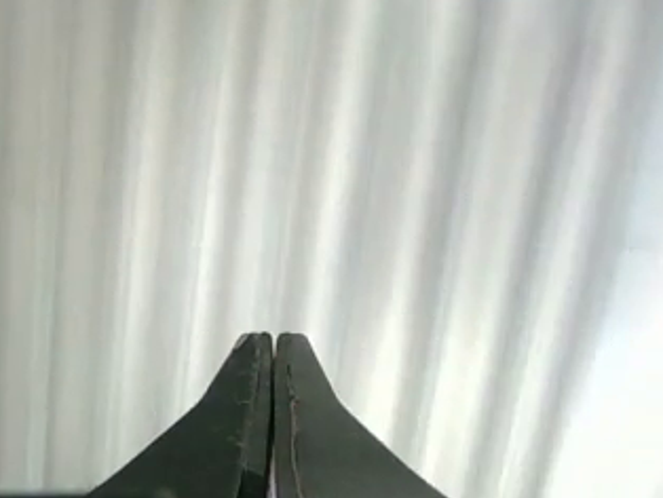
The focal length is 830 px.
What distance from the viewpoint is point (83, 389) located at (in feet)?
1.015

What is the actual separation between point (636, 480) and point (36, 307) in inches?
8.75

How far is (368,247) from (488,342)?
0.052 m

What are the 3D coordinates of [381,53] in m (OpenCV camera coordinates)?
(0.015, -0.062, 0.265)

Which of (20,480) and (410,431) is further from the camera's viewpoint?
(20,480)

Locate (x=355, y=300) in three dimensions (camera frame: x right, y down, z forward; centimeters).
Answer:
(0.8, 1.8, 28.6)

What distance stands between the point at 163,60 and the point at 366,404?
0.139 metres

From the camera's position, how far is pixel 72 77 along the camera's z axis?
0.930ft

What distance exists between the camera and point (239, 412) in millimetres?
103

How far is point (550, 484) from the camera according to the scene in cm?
29.0

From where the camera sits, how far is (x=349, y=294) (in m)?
0.285

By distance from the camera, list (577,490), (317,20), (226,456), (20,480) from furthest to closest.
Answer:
(20,480)
(577,490)
(317,20)
(226,456)

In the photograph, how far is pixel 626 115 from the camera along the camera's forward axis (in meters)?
0.260

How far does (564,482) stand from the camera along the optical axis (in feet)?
0.949

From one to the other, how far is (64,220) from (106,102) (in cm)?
4.7

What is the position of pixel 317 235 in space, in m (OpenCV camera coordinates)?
(-0.005, -0.005, 0.282)

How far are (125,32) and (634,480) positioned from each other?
0.753 feet

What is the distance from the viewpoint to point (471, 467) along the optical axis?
0.293m

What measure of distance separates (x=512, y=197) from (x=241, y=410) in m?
0.184

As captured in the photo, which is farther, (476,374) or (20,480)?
(20,480)

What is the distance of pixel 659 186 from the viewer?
0.862ft

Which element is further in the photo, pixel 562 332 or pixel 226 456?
pixel 562 332

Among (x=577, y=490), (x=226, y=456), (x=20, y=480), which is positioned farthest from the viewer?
(x=20, y=480)
